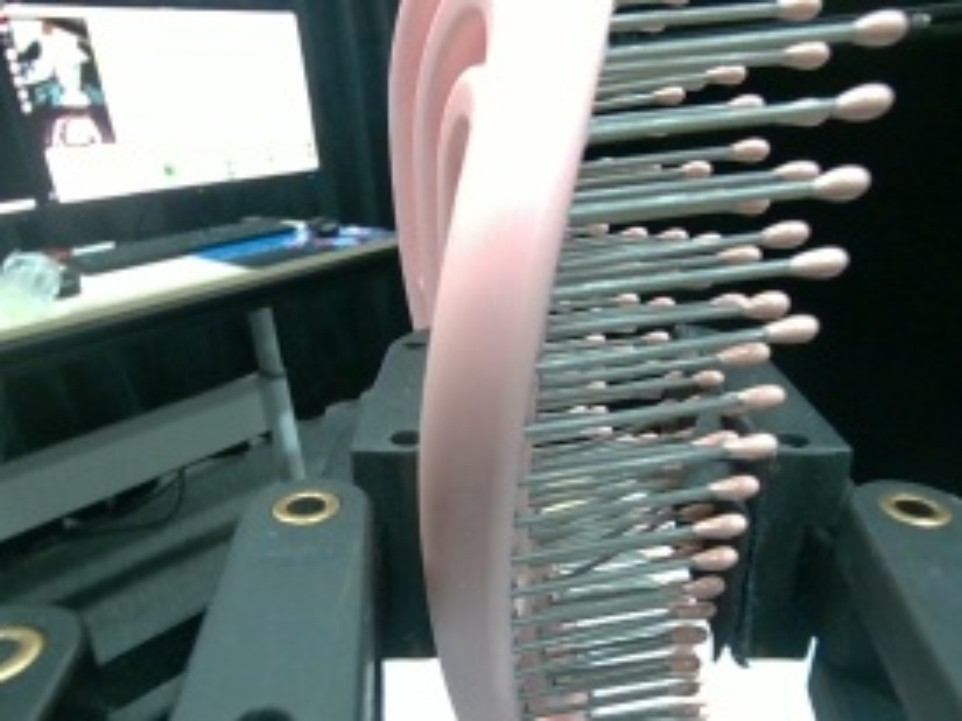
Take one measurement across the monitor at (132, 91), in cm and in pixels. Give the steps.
True size ≈ 60.8 cm
Edge pixels: (19, 106), (307, 70)
Size in pixels = √((307 − 19)² + (106 − 70)²) = 290 px
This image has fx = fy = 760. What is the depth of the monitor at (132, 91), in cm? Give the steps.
Depth = focal length × true size ÷ size in pixels = 760 × 60.8 ÷ 290 = 159.3 cm
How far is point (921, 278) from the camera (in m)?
1.070
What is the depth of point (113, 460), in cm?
164.6
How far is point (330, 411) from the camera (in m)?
2.513
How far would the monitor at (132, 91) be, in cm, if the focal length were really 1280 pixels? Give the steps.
Depth = focal length × true size ÷ size in pixels = 1280 × 60.8 ÷ 290 = 268.4 cm
